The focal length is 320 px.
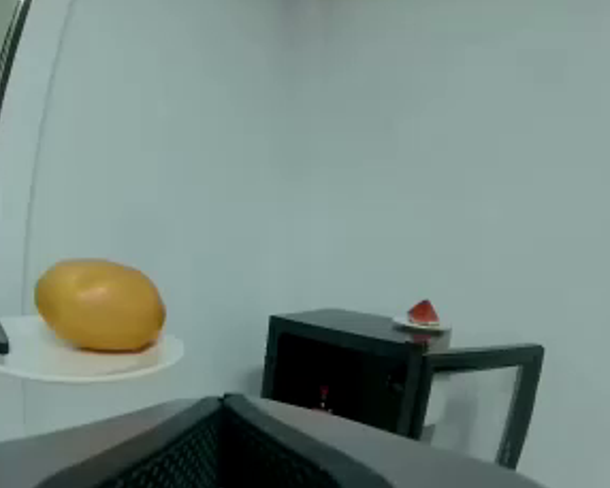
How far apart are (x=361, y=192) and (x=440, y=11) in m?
0.788

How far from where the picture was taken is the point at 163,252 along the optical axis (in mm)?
837

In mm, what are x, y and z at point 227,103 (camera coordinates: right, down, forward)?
(-252, -487, 1032)

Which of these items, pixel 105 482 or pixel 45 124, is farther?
pixel 45 124

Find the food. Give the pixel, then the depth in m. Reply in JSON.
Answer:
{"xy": [97, 305], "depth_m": 0.164}

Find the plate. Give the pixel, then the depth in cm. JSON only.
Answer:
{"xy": [75, 359], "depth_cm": 15.7}

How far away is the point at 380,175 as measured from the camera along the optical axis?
3.862 ft

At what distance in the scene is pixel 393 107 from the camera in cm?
117.0

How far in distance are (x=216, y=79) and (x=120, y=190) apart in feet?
1.739

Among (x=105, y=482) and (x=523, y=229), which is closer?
(x=105, y=482)

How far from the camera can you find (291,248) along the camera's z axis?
4.267 ft

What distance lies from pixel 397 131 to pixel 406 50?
1.114ft

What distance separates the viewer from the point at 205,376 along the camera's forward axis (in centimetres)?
96.4

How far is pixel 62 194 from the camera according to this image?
60.5 centimetres

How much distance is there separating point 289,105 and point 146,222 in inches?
32.89

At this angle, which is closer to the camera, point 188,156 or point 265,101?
point 188,156

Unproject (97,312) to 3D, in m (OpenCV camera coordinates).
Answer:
(-0.123, 0.042, 0.164)

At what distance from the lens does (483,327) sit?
3.225ft

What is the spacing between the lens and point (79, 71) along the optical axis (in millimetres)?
618

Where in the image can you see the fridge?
(365, 359)
